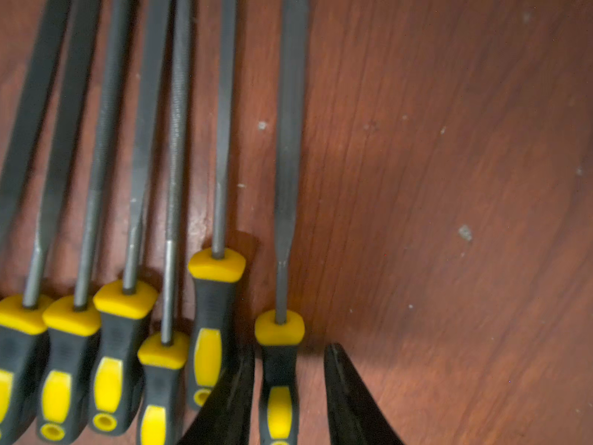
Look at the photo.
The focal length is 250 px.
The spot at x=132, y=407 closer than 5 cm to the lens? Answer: No.
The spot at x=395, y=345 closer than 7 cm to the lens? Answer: No.
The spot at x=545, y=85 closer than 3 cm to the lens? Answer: No.
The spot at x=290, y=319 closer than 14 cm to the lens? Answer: Yes.
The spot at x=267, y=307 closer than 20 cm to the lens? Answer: Yes.
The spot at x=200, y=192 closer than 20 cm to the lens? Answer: Yes.
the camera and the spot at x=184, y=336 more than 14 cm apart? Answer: No.
